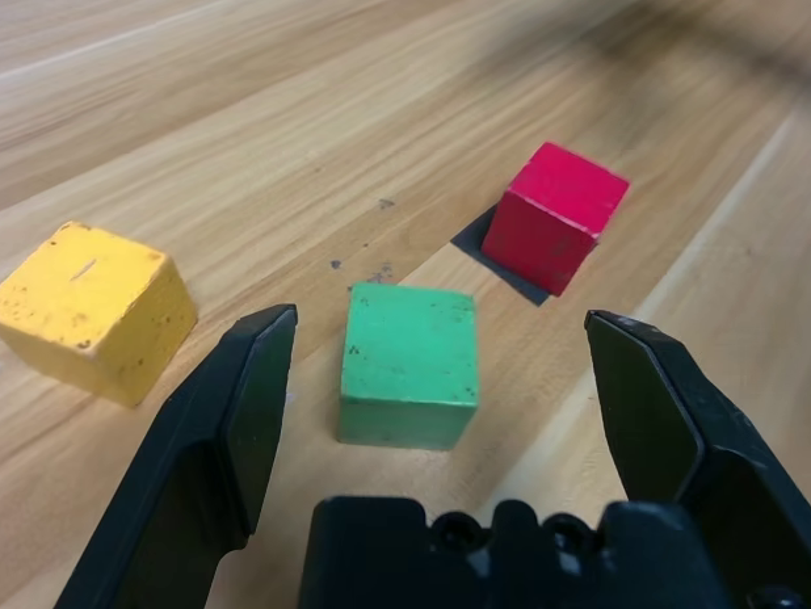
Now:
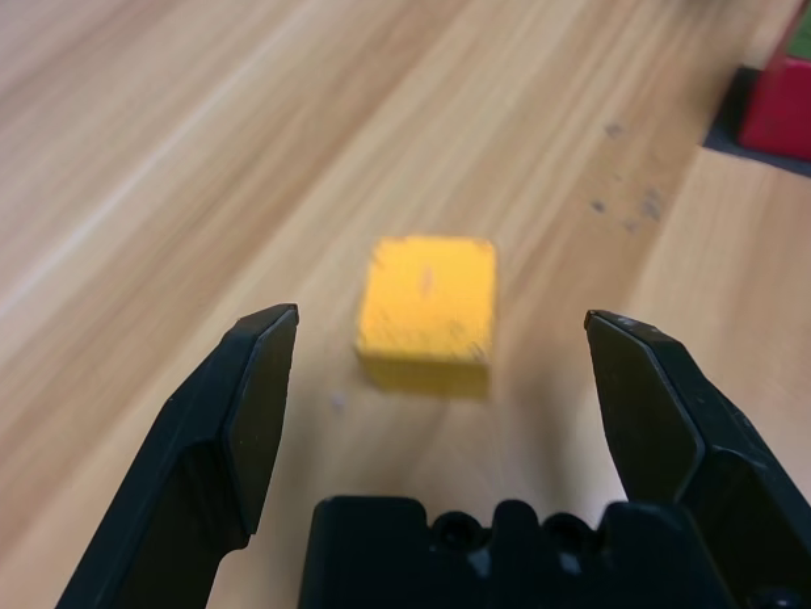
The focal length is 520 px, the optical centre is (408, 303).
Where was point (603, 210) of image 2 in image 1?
[336, 267]
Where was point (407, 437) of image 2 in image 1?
[38, 416]
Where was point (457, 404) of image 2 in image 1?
[104, 399]
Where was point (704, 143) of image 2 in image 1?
[452, 239]
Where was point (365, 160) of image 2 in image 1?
[157, 159]
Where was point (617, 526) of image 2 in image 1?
on the gripper
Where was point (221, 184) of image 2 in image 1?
[10, 135]
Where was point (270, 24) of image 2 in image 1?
[149, 15]
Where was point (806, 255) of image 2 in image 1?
[482, 357]
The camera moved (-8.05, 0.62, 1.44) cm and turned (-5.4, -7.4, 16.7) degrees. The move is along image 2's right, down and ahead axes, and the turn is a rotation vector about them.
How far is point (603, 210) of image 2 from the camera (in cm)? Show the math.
In image 1: (336, 267)
Lens distortion: small
With the camera's turn undone = (336, 267) rotated by (5.4, 7.4, -16.7) degrees = (388, 231)
Parallax in x = 388 - 603 = -215 px
Pixels from centre = 388 - 408 = -20 px
Depth = (focal length × move right - pixels from centre × move ahead) / parallax = (520 × (-8.05) - (-20) × 1.44) / (-215) = (-4186 - (-28.8)) / (-215) = -4157.2 / (-215) = 19.3 cm
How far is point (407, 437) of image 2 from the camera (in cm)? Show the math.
In image 1: (38, 416)
Lens distortion: small
With the camera's turn undone = (38, 416) rotated by (5.4, 7.4, -16.7) degrees = (173, 442)
Parallax in x = 173 - 407 = -234 px
Pixels from centre = 173 - 408 = -235 px
Depth = (focal length × move right - pixels from centre × move ahead) / parallax = (520 × (-8.05) - (-235) × 1.44) / (-234) = (-4186 - (-338.4)) / (-234) = -3847.6 / (-234) = 16.4 cm
